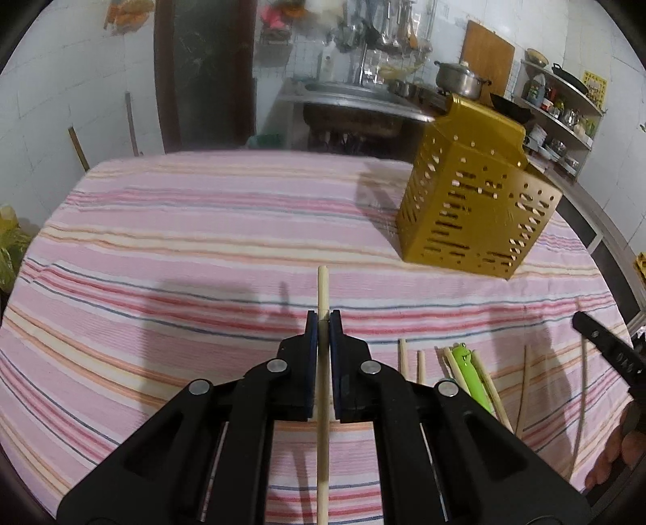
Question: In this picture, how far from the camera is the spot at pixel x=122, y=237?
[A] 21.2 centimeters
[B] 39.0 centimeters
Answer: A

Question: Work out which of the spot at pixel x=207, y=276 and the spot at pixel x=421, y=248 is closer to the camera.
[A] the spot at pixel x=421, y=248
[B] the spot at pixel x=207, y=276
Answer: B

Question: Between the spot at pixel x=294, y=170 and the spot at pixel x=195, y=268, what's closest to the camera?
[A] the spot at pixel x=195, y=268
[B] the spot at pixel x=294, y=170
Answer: A

